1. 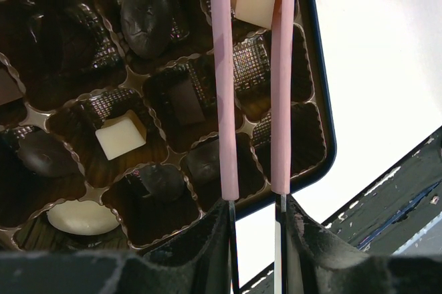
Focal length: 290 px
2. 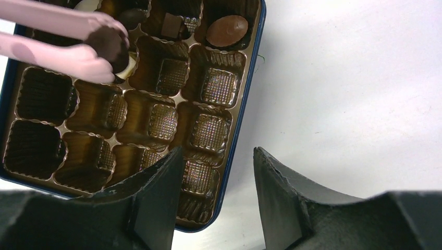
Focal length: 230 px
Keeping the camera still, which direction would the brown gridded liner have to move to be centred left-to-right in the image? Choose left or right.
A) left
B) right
B
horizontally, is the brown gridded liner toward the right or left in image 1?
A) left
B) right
A
